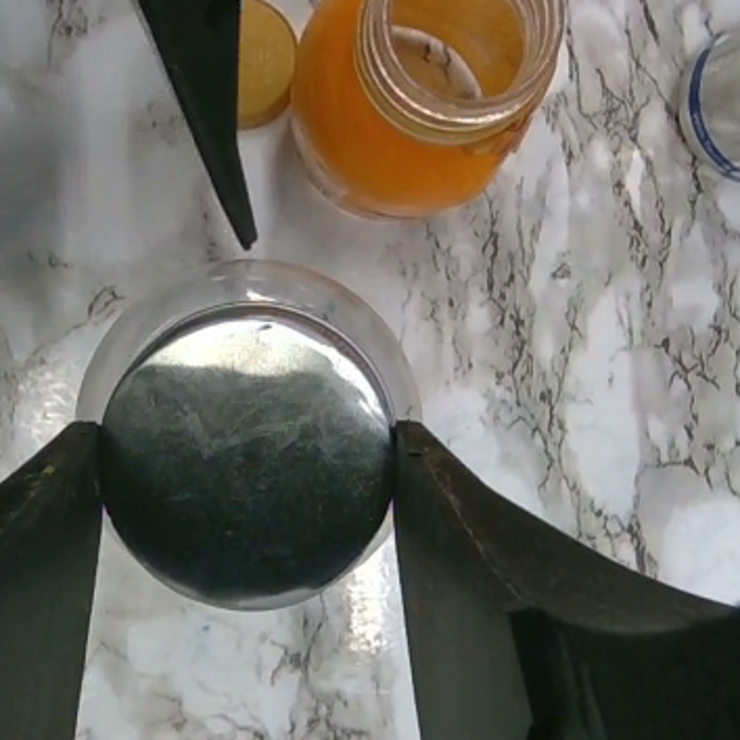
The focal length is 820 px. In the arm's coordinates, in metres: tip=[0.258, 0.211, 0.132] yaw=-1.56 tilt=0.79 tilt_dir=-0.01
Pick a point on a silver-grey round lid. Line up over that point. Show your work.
Silver-grey round lid: at (247, 433)
Spot straight below the gripper: (250, 443)
Error right in the image ≈ 0.000 m
Error up in the image ≈ 0.004 m
Image right, in the arm's axes = (cos(yaw), sin(yaw)) = (cos(-1.56), sin(-1.56)) = (0.011, -1.000)
Image up, in the arm's axes = (-sin(yaw), cos(yaw)) = (1.000, 0.011)
Move = error right · image right + error up · image up = 0.000 · (0.011, -1.000) + 0.004 · (1.000, 0.011) = (0.004, 0.000) m
New position = tip + move = (0.258, 0.211) + (0.004, 0.000) = (0.262, 0.211) m
Length of the move = √(0.004² + 0.000²) = 0.004 m
Lined up before moving (within 0.02 m)? 0.004 < 0.02, so yes
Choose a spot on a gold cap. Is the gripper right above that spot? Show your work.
Gold cap: at (266, 67)
Spot straight below the gripper: (250, 443)
Error right in the image ≈ 0.005 m
Error up in the image ≈ 0.094 m
Image right, in the arm's axes = (cos(yaw), sin(yaw)) = (cos(-1.56), sin(-1.56)) = (0.011, -1.000)
Image up, in the arm's axes = (-sin(yaw), cos(yaw)) = (1.000, 0.011)
Move = error right · image right + error up · image up = 0.005 · (0.011, -1.000) + 0.094 · (1.000, 0.011) = (0.094, -0.004) m
New position = tip + move = (0.258, 0.211) + (0.094, -0.004) = (0.352, 0.207) m
Length of the move = √(0.094² + (-0.004)²) = 0.094 m
Lined up (within 0.02 m)? 0.094 ≥ 0.02, so no
